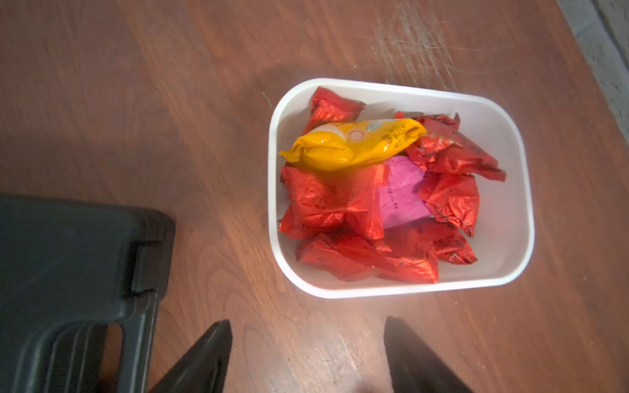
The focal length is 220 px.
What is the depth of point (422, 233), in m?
0.20
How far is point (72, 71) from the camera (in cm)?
21.4
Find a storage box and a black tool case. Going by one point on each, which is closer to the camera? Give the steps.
Storage box: pixel (409, 290), depth ≈ 17.7 cm
Black tool case: pixel (68, 272), depth ≈ 13.7 cm
Comparison: 13.7 < 17.7
Closer to the camera: black tool case
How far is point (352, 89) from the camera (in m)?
0.19
